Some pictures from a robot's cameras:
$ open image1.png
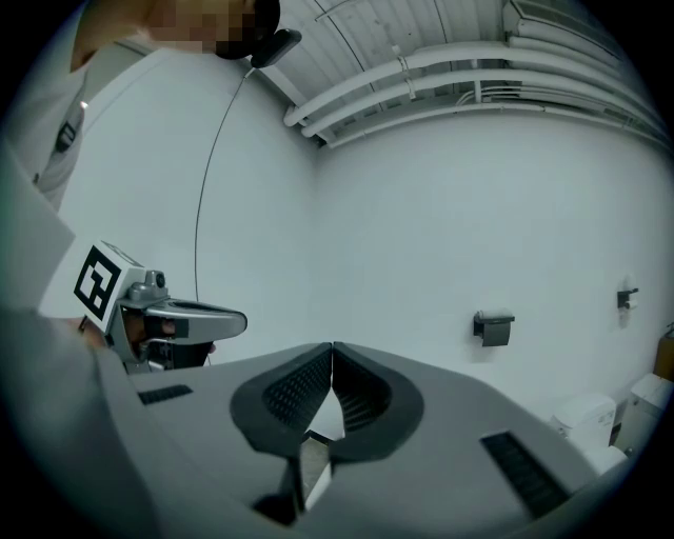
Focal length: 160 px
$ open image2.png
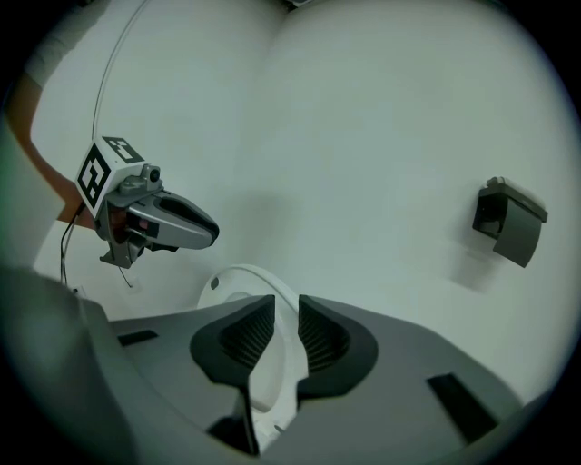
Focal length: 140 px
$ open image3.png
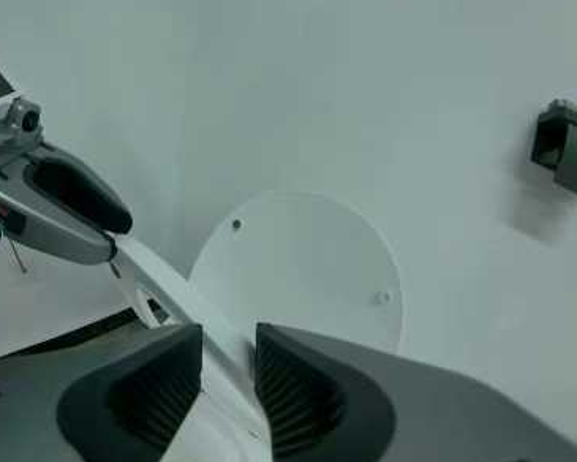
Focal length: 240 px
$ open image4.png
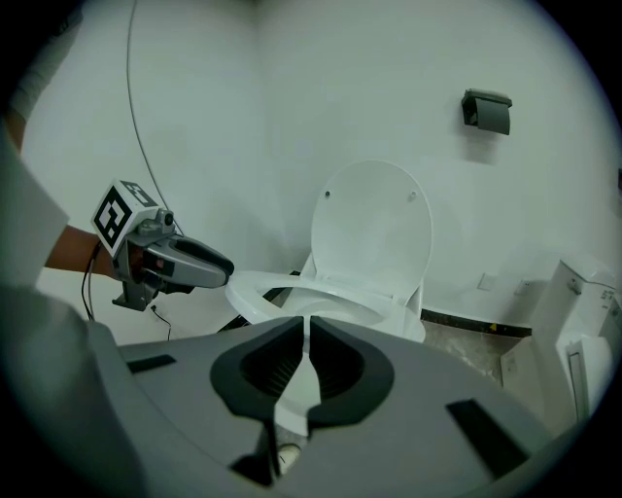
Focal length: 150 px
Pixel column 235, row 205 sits 0.754 m from the camera.
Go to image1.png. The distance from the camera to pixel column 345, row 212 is 1.120 m.
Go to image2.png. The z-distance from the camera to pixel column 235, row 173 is 0.737 m.
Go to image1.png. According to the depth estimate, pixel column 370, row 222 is 1.003 m from the camera.
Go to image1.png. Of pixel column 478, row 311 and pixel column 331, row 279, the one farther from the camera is pixel column 331, row 279.
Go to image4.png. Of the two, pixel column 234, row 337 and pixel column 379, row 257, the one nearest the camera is pixel column 234, row 337.
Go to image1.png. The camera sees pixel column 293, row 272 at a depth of 1.049 m.
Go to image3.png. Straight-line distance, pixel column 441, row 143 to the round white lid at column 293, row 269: 0.413 m.
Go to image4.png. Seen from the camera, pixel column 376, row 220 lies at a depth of 0.396 m.
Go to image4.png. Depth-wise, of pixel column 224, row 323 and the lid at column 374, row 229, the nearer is the lid at column 374, row 229.
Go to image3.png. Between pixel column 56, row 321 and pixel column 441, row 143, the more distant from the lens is pixel column 56, row 321.
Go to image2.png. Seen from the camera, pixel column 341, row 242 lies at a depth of 0.393 m.
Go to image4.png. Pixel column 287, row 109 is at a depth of 0.658 m.
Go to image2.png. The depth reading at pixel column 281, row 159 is 0.517 m.
